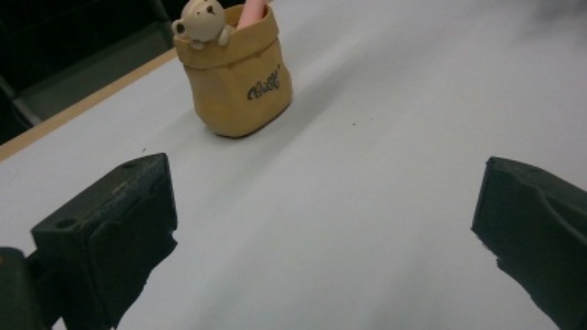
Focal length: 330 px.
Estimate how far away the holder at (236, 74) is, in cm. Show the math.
True size ~ 7.4 cm
Edges: (188, 78), (281, 47)
Size in the image = sqrt((281 - 188)**2 + (78 - 47)**2) = 98 px
Depth = focal length * true size / size in the image = 330 * 7.4 / 98 = 24.9 cm
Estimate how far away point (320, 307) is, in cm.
15.4
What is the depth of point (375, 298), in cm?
15.2
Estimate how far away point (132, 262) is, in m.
0.075
